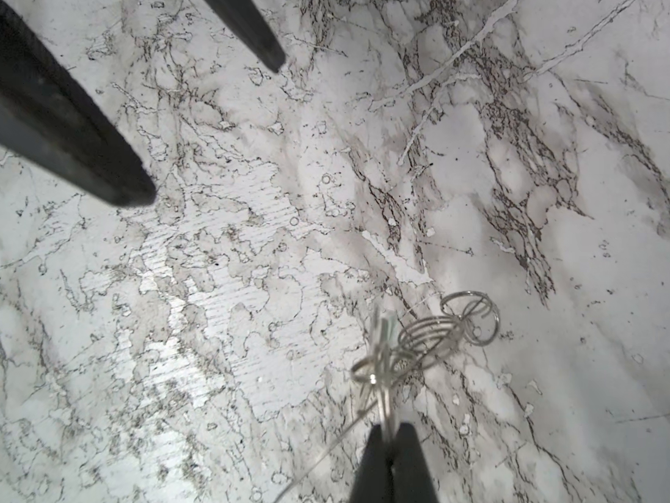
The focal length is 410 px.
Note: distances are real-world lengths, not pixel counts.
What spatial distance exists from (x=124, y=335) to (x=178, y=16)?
0.197 metres

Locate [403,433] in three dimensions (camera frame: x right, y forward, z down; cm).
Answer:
(1.5, 8.7, 3.5)

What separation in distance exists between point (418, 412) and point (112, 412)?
0.536ft

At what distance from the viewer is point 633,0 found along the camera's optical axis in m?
0.243

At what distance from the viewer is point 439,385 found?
224mm

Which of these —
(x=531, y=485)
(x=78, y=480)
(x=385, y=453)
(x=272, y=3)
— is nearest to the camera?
(x=385, y=453)

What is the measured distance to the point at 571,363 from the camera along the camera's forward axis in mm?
214

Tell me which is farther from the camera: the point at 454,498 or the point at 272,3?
the point at 272,3

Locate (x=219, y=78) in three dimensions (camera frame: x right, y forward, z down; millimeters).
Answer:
(-74, 276, -107)

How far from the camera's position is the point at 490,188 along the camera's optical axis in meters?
0.237

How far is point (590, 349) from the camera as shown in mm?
214

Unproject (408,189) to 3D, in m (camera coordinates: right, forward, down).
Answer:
(0.046, 0.245, -0.036)

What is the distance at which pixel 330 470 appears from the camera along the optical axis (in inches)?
8.89

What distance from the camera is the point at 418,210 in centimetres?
24.2

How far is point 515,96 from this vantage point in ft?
0.802

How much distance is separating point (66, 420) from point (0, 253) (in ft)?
0.334

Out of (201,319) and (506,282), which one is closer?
(506,282)

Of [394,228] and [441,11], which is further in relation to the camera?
[441,11]

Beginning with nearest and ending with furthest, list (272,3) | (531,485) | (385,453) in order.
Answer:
(385,453) → (531,485) → (272,3)

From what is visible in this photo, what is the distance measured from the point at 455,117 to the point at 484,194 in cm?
5.1

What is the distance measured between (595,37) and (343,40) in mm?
170

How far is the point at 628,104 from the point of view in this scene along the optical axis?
23.2 centimetres

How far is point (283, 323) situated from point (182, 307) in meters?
0.058
